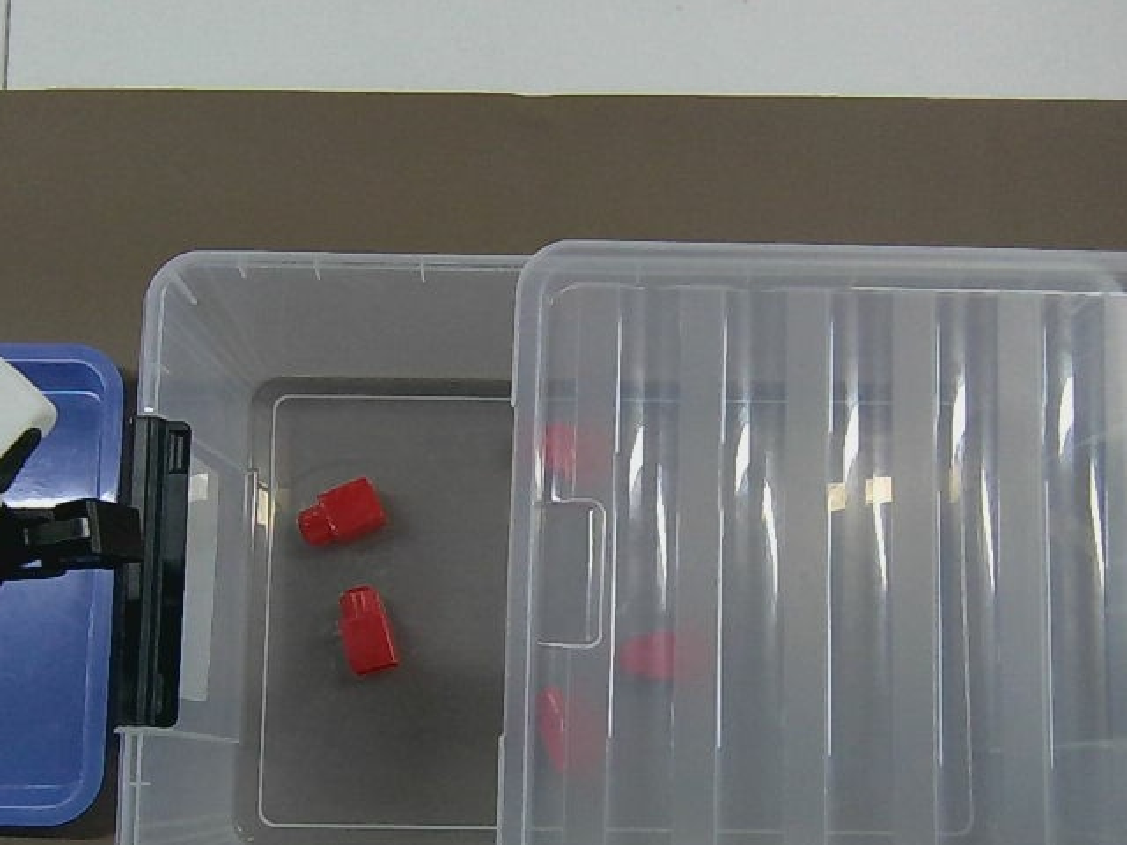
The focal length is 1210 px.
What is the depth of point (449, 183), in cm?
89.2
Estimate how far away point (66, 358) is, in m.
0.850
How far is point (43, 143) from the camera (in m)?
0.891
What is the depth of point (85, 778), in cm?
81.3
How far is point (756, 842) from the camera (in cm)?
66.1
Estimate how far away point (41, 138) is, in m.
0.891
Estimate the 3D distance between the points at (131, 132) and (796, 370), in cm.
53.2
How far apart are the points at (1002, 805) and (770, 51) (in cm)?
58.6
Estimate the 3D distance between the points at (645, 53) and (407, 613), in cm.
45.9
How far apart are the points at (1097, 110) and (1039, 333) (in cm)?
31.4
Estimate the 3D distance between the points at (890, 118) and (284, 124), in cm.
44.9
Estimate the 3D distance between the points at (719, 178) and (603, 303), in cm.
25.5
